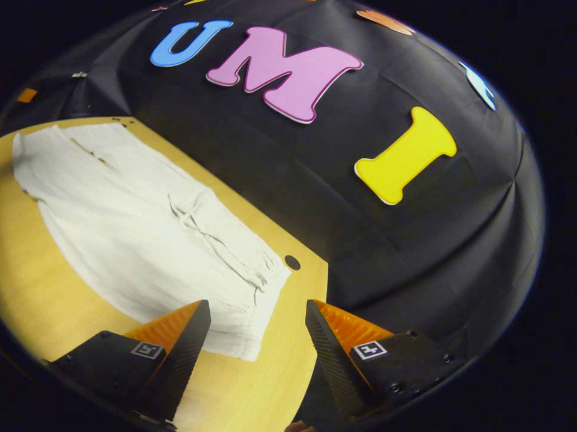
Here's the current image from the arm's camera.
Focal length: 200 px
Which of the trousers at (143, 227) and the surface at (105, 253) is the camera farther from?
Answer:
The trousers at (143, 227).
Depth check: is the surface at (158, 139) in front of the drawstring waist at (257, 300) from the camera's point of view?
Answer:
No.
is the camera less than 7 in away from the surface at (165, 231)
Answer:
No.
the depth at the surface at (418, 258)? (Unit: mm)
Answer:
531 mm.
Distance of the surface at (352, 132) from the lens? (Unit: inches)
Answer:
16.7 in.
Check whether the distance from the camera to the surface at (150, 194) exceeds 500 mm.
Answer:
No.
